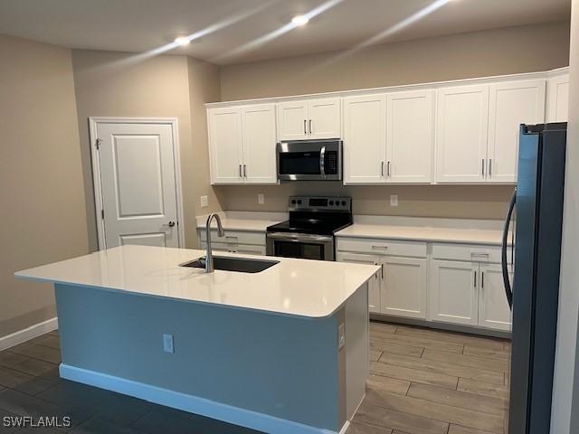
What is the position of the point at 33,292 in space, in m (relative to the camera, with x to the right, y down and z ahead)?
(-2.36, 0.70, 3.98)

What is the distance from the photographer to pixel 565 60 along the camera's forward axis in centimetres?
364

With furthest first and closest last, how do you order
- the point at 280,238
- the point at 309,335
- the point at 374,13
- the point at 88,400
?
the point at 280,238 → the point at 374,13 → the point at 88,400 → the point at 309,335

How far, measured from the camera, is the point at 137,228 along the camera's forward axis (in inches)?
181

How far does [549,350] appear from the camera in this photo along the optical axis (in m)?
1.76

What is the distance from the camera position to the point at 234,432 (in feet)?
8.14

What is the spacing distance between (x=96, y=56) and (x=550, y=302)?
434cm

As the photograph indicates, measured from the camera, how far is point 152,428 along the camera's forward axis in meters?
2.56

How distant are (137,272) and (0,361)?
1.80m

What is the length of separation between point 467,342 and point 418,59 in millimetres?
2654

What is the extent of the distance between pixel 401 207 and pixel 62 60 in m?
3.58

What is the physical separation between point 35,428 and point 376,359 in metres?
2.33

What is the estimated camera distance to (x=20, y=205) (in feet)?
12.5

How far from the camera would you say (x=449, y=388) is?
2920 millimetres

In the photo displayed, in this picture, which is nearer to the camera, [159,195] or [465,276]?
[465,276]

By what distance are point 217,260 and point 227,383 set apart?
91cm

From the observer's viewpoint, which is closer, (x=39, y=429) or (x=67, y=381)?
(x=39, y=429)

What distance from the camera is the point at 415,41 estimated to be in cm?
416

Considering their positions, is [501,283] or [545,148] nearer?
[545,148]

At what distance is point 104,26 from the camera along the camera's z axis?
3555 millimetres

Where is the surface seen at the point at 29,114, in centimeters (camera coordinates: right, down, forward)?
(-231, -91, 383)

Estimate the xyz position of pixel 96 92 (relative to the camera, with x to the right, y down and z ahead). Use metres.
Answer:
(-1.92, -1.24, 4.30)

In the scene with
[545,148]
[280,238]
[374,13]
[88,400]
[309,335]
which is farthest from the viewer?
[280,238]
